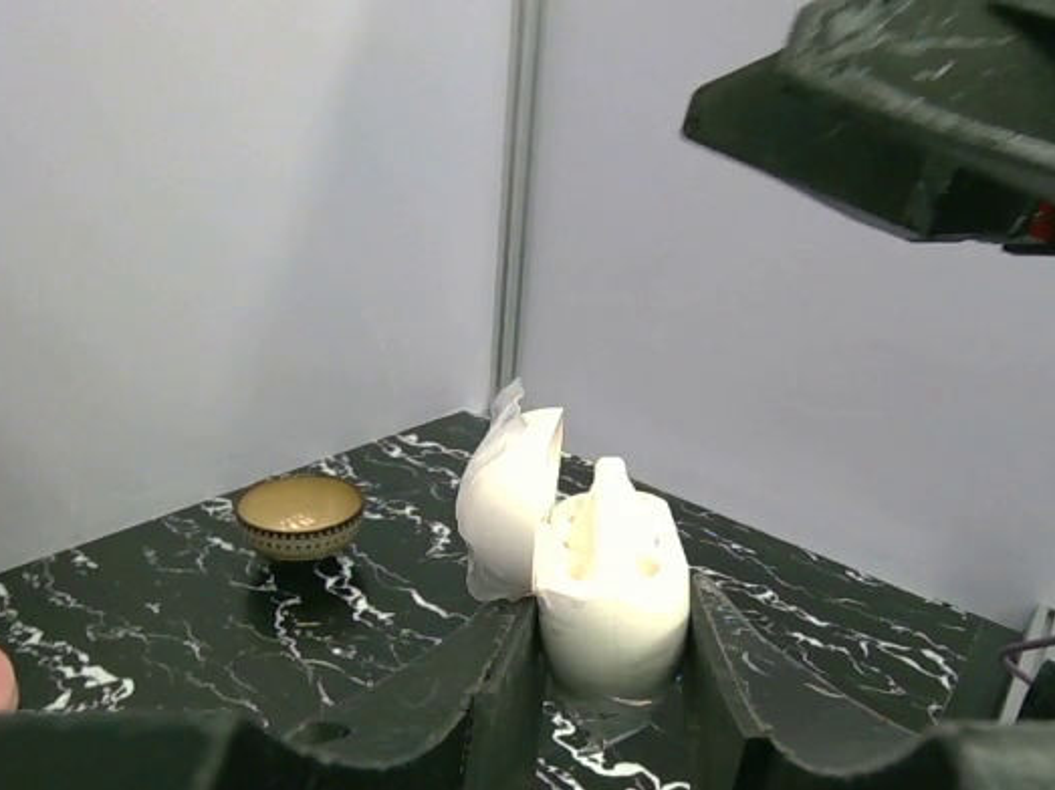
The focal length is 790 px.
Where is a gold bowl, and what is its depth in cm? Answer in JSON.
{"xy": [301, 516], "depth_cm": 72.3}
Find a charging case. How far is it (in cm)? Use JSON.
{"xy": [616, 605], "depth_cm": 11.4}
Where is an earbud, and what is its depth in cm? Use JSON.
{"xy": [612, 490], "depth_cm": 13.0}
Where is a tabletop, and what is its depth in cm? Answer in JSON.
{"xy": [136, 605], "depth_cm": 64.5}
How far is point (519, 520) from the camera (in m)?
0.126
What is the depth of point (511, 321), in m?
1.071
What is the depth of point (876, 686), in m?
0.677
